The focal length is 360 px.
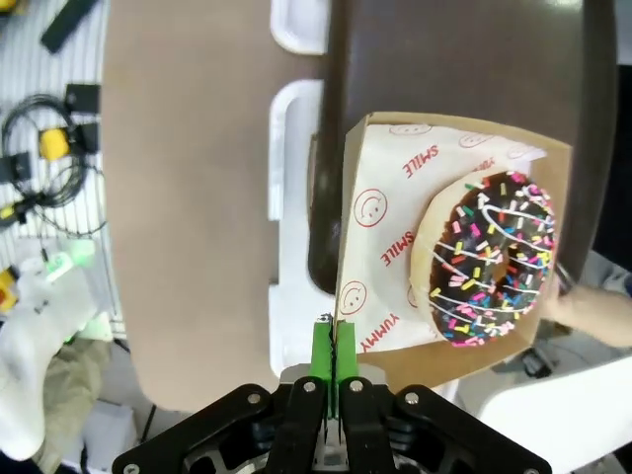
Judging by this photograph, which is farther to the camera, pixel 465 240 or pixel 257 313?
pixel 257 313

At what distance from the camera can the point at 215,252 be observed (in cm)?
51.1

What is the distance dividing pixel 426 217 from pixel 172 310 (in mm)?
485

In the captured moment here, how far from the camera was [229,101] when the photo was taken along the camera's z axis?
0.439 meters

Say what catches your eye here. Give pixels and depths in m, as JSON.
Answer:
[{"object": "cardboard box", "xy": [388, 226], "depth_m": 0.165}]

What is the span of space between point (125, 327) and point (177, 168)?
29.2 centimetres

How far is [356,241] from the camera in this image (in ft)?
0.533

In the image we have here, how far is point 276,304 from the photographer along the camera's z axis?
516mm

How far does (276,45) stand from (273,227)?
0.826 ft

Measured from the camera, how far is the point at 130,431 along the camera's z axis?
171.1 cm

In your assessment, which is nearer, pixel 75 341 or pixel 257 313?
pixel 257 313

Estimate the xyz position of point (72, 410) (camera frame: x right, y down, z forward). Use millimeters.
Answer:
(-776, 524, 860)

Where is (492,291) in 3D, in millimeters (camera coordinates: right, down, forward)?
(83, 22, 155)

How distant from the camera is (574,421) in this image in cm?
81.9

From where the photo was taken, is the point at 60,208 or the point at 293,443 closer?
the point at 293,443

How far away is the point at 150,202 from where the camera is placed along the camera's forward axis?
1.560 feet

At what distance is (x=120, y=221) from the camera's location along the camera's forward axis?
48.0 centimetres

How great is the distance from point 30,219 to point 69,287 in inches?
7.44
